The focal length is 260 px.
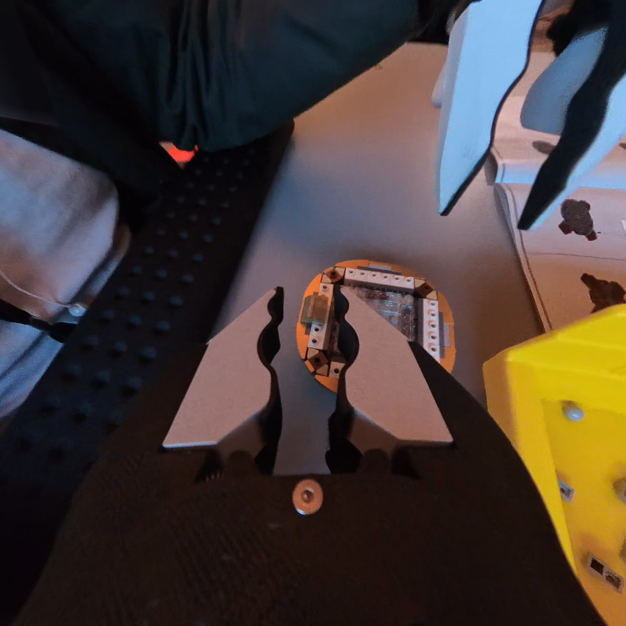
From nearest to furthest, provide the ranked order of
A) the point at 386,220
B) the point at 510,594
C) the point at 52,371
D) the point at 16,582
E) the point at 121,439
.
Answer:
1. the point at 510,594
2. the point at 121,439
3. the point at 16,582
4. the point at 52,371
5. the point at 386,220

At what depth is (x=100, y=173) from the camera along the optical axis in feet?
0.77

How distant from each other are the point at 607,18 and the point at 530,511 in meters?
0.17

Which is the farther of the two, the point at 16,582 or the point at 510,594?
the point at 16,582

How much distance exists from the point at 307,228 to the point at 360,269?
10.2 centimetres

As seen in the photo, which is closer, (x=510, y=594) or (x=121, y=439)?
(x=510, y=594)

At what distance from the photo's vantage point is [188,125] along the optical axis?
260 mm

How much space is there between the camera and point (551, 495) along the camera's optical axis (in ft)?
0.40

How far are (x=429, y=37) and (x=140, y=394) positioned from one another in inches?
64.03

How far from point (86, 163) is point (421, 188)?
31.7 cm

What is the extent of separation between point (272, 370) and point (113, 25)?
0.967 ft

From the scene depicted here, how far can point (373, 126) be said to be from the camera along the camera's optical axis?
0.35 meters

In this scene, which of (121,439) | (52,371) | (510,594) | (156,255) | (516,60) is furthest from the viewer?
(156,255)

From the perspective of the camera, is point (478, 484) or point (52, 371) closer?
point (478, 484)

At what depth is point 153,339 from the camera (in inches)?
7.50

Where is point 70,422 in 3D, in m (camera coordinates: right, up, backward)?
(-0.152, -0.069, -0.165)

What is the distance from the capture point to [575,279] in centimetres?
23.4

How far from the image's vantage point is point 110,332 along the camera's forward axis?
0.19 meters

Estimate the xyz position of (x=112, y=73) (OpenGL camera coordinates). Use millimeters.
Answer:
(-167, 200, -219)

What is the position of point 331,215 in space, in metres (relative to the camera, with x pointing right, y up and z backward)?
(0.019, 0.102, -0.275)

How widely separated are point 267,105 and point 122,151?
136 millimetres

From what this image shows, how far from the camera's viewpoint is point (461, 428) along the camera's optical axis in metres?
0.07

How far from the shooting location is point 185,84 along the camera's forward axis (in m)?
0.23
